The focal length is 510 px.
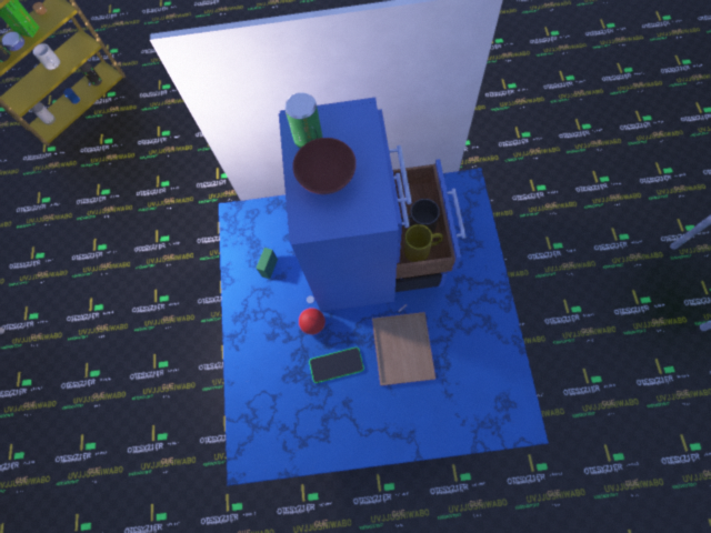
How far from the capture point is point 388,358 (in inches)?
59.06

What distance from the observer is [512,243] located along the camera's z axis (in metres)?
2.367

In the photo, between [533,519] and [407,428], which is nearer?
[407,428]

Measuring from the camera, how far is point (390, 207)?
42.89 inches

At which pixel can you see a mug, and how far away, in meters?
(424, 213), 1.495 meters

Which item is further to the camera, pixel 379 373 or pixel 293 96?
pixel 379 373

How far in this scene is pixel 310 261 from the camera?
3.845 ft

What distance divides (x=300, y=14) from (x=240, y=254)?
0.733 metres

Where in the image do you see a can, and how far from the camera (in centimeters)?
(303, 118), 103.9 centimeters

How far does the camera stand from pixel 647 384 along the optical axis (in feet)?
6.943

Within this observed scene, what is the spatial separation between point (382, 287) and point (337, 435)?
439 mm

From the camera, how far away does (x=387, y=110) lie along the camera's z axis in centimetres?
168.3

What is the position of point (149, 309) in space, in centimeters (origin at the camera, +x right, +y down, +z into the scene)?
(-95.1, 19.7, 235.2)

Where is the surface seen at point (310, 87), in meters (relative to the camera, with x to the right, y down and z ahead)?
(-0.135, -0.540, 1.535)

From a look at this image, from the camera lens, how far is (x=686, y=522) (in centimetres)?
193.4

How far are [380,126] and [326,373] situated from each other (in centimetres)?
72.3

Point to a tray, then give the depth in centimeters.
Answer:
[403, 349], 150.7 centimeters

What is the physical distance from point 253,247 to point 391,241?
67.0 centimetres

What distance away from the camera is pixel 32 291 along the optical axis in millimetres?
2416

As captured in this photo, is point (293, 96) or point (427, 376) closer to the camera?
point (293, 96)
